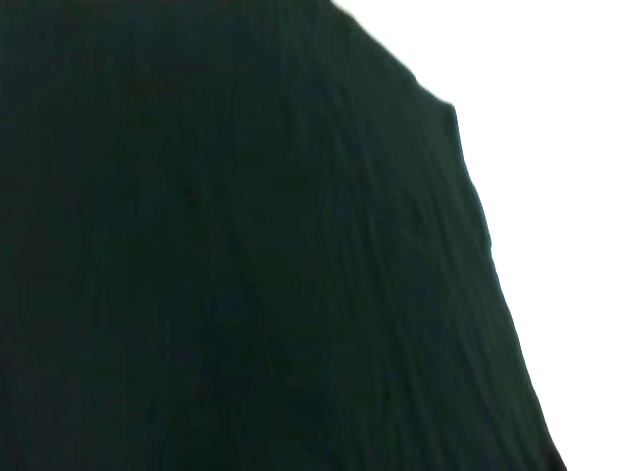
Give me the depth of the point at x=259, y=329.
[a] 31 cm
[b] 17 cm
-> a
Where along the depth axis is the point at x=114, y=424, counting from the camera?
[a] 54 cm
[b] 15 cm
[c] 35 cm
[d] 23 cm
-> d
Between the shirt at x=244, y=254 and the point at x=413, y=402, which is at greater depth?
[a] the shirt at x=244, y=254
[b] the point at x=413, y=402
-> b
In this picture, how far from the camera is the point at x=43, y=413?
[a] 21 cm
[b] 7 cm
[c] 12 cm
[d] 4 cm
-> a
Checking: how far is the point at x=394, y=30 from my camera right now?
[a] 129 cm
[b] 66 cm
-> b
